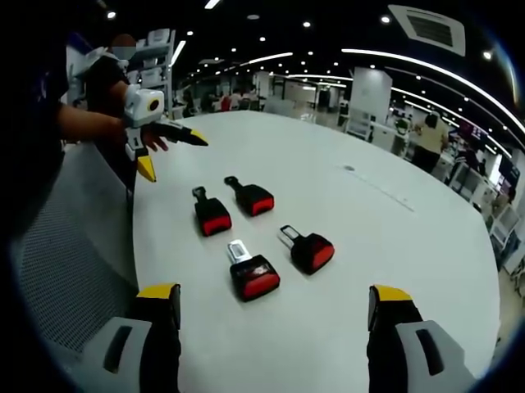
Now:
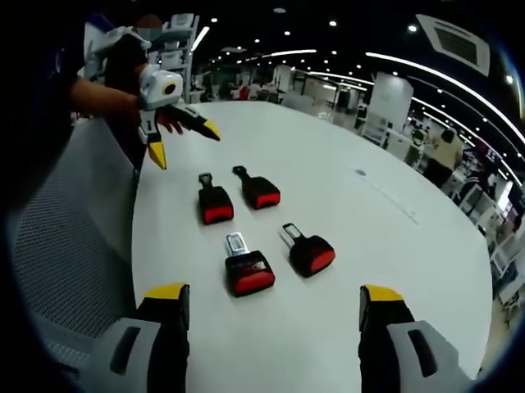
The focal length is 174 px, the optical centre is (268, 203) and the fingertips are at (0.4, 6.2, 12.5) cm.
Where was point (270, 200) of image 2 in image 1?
[264, 205]
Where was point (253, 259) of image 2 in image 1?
[257, 264]
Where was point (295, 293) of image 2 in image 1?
[300, 291]
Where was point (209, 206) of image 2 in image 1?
[207, 218]
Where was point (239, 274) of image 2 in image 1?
[245, 280]
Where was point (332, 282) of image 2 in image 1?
[335, 276]
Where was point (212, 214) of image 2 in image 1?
[211, 226]
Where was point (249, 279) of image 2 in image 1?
[255, 283]
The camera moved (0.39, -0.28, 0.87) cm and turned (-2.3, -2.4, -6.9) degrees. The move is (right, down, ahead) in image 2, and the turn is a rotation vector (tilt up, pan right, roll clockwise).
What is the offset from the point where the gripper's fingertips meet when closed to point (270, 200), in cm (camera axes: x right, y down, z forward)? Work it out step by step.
Match in image 1: (264, 205)
Lens distortion: small
Corrected for the turn = (264, 205) rotated by (2.3, 2.4, 6.9) degrees = (271, 198)
Parallax in y = 198 - 200 = -2 px, too small to triangulate
Estimated depth: about 30.6 cm
Right of the camera = (x - centre x) * depth / focal length = (270 - 268) * 30.6 / 174 = 0.4 cm
Down from the camera = (y - centre y) * depth / focal length = (200 - 203) * 30.6 / 174 = -0.5 cm
Offset = (right, down, depth) - fingertips = (0.4, -0.5, 30.6) - (0.4, 6.2, 12.5) = (0.0, -6.7, 18.1) cm
Between the fingers? no
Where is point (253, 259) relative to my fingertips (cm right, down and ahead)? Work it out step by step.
Match in image 1: (257, 264)
Lens distortion: small
Corrected for the turn = (257, 264) rotated by (2.3, 2.4, 6.9) degrees = (258, 255)
Parallax in x = 258 - 253 = 5 px, too small to triangulate
Estimated depth: about 19.8 cm
Right of the camera: about -1.7 cm
Down from the camera: about 6.7 cm
Offset = (right, down, depth) - fingertips = (-1.7, 6.7, 19.8) - (0.4, 6.2, 12.5) = (-2.1, 0.5, 7.3) cm
Between the fingers? no
